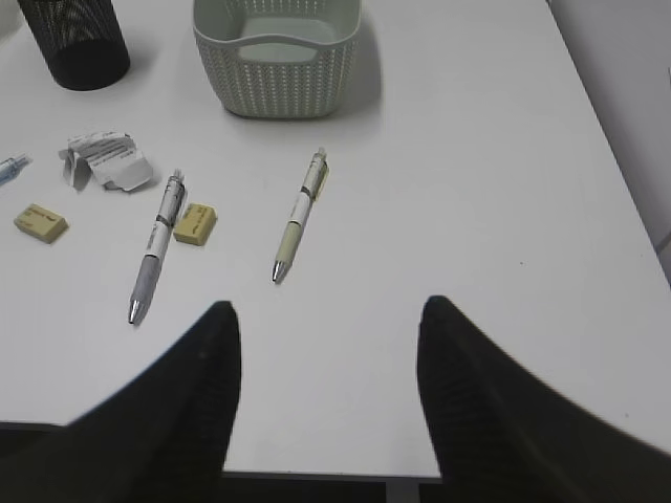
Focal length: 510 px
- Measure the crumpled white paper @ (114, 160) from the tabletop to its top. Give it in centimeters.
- 3.9 centimeters.
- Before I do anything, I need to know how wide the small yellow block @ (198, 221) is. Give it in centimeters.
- 2.3 centimeters.
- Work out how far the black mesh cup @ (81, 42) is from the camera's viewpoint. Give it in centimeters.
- 48.8 centimeters.
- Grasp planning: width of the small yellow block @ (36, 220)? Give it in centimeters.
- 2.3 centimeters.
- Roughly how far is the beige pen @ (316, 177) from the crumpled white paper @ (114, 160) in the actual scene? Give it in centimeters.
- 16.5 centimeters.
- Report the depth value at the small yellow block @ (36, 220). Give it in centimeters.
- 40.0 centimeters.
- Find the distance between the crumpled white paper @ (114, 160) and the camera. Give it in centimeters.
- 42.3 centimeters.
